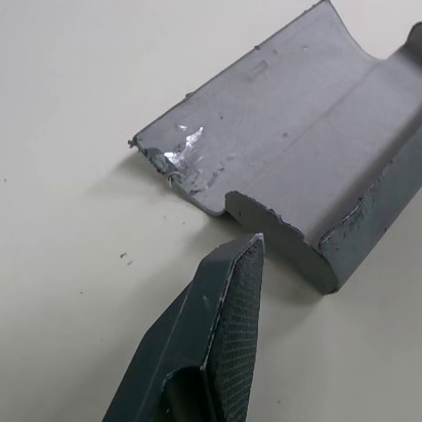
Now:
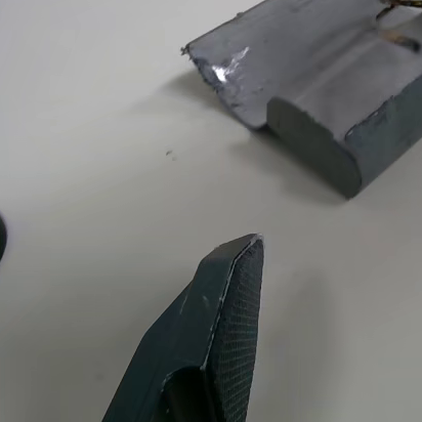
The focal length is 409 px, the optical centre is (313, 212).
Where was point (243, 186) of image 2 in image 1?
hidden
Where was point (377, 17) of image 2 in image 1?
moved
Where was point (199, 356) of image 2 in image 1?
on the gripper
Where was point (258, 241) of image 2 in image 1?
on the gripper
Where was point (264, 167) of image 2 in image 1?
hidden
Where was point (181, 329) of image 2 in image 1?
on the gripper
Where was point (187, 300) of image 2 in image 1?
on the gripper
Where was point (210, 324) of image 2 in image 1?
on the gripper
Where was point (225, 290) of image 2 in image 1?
on the gripper
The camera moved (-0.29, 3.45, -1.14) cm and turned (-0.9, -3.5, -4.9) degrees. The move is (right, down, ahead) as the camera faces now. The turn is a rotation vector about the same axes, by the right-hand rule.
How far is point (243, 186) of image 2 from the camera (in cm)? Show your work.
Same point in image 1: hidden, so can't triangulate
Depth by eye ≈ 17.9 cm
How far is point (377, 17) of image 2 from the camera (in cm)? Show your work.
Same point in image 1: it moved, so can't triangulate
Depth by eye ≈ 24.1 cm
